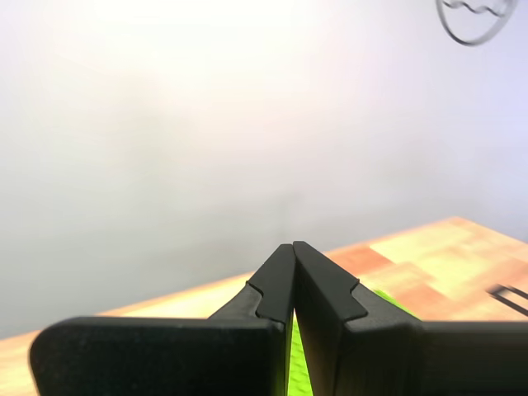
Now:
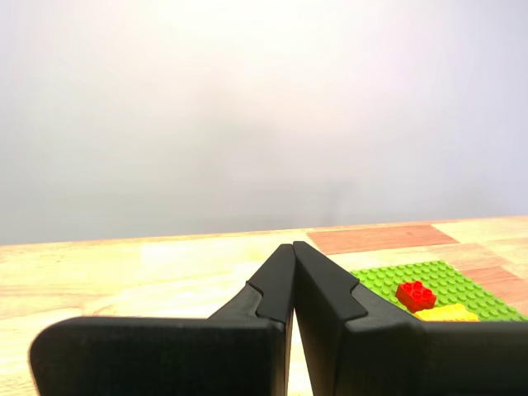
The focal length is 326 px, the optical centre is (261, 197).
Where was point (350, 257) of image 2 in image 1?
hidden
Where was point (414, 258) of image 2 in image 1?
hidden
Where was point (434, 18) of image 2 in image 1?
[355, 37]
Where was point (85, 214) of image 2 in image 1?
[25, 270]
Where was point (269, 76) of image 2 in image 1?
[205, 106]
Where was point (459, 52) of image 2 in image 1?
[381, 65]
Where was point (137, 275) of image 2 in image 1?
hidden
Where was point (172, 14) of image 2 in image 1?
[96, 55]
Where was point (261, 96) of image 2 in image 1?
[200, 126]
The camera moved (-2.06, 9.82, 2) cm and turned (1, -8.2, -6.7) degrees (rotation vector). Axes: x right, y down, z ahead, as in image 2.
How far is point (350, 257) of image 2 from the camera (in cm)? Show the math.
In image 1: hidden, so can't triangulate
Estimated depth ≈ 49.5 cm
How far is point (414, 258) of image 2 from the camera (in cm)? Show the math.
In image 1: hidden, so can't triangulate
Estimated depth ≈ 51.4 cm
